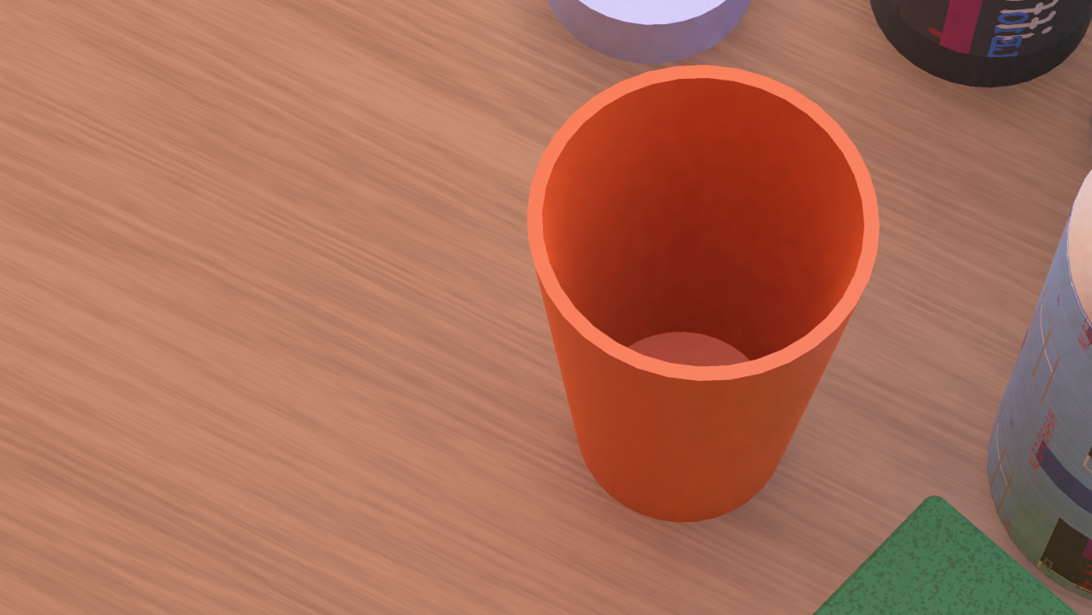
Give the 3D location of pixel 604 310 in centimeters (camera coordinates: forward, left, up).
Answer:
(64.9, -1.3, -0.1)

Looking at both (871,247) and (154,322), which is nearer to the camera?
(871,247)

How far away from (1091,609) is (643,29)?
17.3 centimetres

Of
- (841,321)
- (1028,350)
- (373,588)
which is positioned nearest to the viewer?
(841,321)

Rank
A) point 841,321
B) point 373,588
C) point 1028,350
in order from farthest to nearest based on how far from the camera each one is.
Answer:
point 373,588
point 1028,350
point 841,321

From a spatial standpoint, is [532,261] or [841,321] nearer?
[841,321]

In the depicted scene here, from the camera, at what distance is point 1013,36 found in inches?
26.90

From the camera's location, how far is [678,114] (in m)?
0.596

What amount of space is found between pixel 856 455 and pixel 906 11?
11.0cm

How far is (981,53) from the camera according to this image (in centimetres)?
69.1

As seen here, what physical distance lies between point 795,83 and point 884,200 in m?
0.038

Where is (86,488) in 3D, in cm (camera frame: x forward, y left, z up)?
(66.2, 10.6, -4.2)

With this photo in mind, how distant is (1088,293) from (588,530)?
0.152 m

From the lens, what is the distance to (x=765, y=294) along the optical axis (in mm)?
644

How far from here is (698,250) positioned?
0.642 m

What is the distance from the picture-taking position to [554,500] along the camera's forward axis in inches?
26.02

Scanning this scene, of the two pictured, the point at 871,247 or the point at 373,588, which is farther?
the point at 373,588

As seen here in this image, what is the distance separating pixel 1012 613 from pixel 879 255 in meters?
0.110

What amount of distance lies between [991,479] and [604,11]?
0.146 m

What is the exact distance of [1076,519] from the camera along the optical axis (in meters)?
0.614

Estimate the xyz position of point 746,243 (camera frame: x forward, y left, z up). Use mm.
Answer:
(634, -44, 14)

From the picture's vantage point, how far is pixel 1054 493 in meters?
0.613

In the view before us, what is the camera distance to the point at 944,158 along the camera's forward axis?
0.698 m
